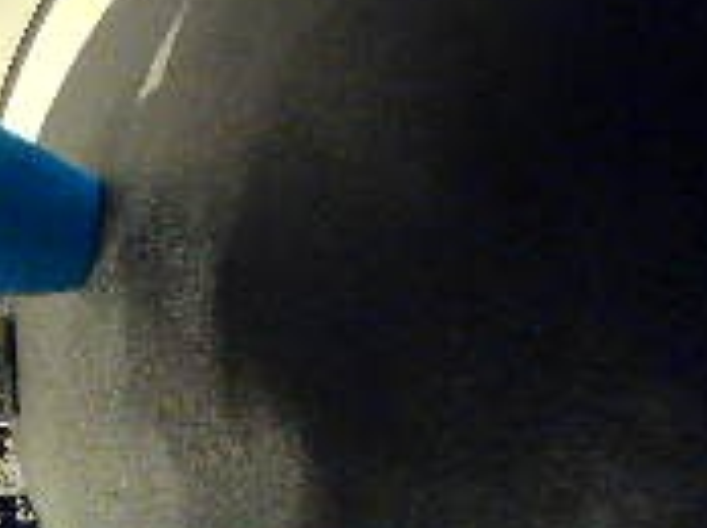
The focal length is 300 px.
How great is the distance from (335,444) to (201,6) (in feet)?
0.539

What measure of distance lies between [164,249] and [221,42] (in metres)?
0.070

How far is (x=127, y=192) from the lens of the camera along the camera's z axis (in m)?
0.091

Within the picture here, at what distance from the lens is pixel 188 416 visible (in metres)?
0.064

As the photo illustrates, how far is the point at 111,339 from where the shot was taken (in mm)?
85

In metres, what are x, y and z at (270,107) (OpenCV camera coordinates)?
(-0.019, -0.035, 0.063)

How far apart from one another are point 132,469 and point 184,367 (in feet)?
0.183

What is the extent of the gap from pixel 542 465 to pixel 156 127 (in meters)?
0.132

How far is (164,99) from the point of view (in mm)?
90

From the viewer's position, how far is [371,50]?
0.172ft

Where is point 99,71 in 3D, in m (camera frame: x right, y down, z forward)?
(-0.229, -0.166, 0.186)

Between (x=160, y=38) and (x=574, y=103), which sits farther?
(x=160, y=38)

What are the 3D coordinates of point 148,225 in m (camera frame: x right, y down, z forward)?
(-0.061, -0.010, 0.080)

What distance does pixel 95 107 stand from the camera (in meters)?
0.153

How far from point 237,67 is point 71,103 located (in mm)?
377

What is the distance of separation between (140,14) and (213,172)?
243 mm

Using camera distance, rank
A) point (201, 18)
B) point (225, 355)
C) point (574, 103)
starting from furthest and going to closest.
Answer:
point (201, 18) > point (225, 355) > point (574, 103)

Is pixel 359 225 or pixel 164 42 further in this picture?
pixel 164 42

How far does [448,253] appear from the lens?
4.1 centimetres

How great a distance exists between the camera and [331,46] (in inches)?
2.26

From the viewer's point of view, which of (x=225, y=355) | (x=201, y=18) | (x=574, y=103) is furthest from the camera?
(x=201, y=18)

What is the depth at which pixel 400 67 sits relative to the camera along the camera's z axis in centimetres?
4.9

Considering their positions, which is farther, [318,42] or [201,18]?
[201,18]
